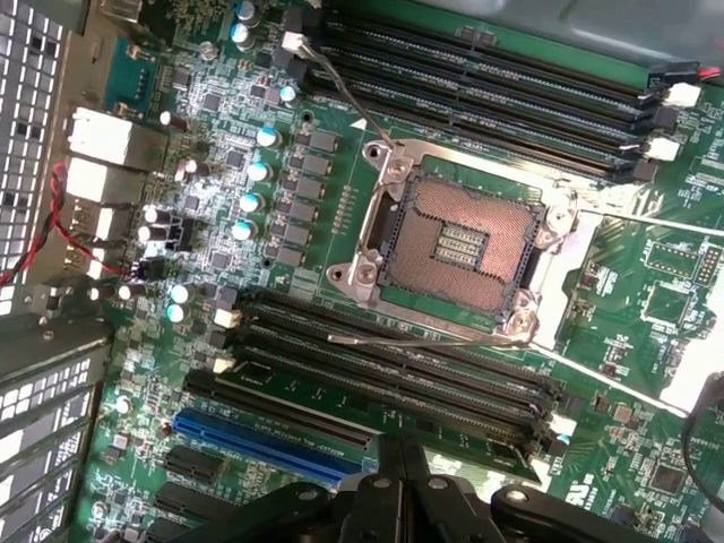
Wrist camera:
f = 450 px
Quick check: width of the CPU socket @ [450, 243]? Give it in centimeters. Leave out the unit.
8.7
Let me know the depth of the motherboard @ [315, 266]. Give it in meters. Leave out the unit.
0.202
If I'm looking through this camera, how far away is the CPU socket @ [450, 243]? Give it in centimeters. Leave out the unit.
19.5
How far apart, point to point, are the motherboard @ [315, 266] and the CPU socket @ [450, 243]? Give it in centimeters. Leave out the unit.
6.1
